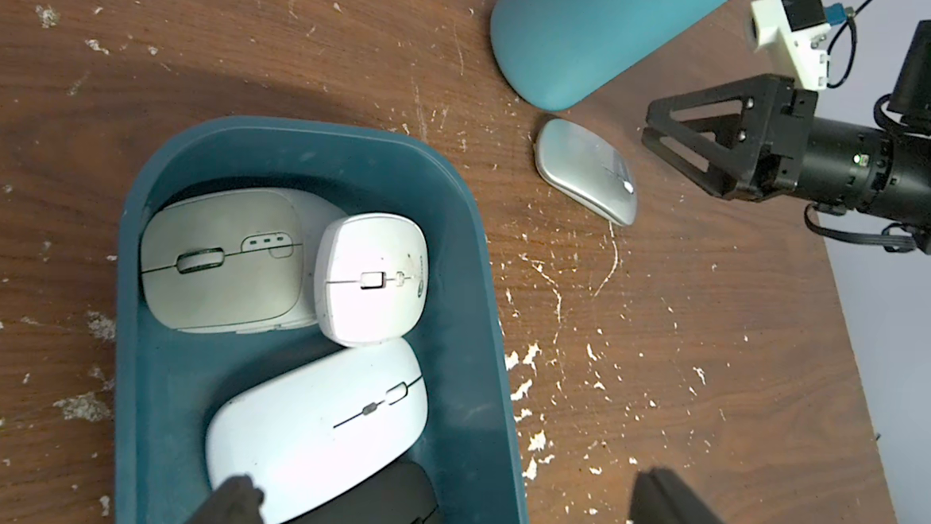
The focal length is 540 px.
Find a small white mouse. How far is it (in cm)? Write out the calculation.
Location: (313, 430)
Endpoints: (210, 481), (424, 385)
Size in the image = sqrt((424 - 210)**2 + (481 - 385)**2) = 235 px
Actual size ~ 10.7 cm
Depth = focal length * actual size / size in the image = 540 * 10.7 / 235 = 24.6 cm
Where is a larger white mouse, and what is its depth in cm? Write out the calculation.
Location: (228, 248)
Endpoints: (242, 189), (242, 332)
Size in the image = 332 - 189 = 143 px
Actual size ~ 5.9 cm
Depth = focal length * actual size / size in the image = 540 * 5.9 / 143 = 22.3 cm
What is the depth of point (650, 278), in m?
0.45
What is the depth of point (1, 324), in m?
0.21
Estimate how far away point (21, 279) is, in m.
0.22
